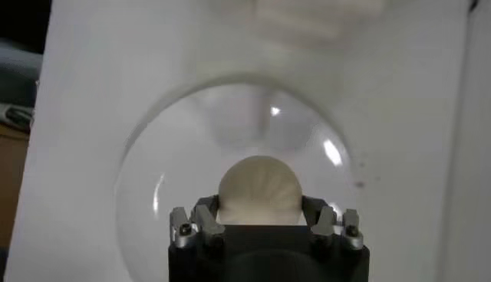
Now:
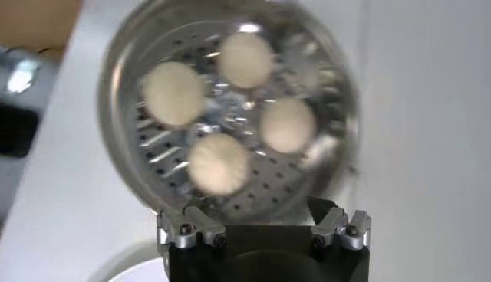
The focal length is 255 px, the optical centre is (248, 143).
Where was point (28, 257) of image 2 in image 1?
[79, 85]
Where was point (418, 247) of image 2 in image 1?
out of view
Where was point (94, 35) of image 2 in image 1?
out of view
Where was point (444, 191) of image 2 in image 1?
out of view
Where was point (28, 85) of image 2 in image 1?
out of view
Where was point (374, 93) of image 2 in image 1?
out of view
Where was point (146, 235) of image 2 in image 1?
[209, 70]
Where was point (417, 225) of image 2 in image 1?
out of view
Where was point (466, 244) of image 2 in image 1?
out of view
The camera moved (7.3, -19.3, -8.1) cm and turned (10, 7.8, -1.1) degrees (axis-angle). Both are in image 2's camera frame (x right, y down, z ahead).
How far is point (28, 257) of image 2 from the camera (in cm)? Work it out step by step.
In image 1: (79, 85)
Lens distortion: small
With the camera's turn undone = (79, 85) rotated by (-10, -7.8, 1.1) degrees = (30, 123)
Disparity in y = 123 - 257 = -134 px
Pixels from centre = 123 - 143 = -20 px
Depth = (focal length · move down - pixels from centre · move ahead) / disparity = (255 · (-19.3) - (-20) · (-8.1)) / (-134) = (-4921.5 - 162) / (-134) = -5083.5 / (-134) = 37.9 cm
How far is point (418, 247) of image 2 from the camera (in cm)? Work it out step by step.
In image 1: out of view, so can't triangulate
Depth ≈ 56.1 cm
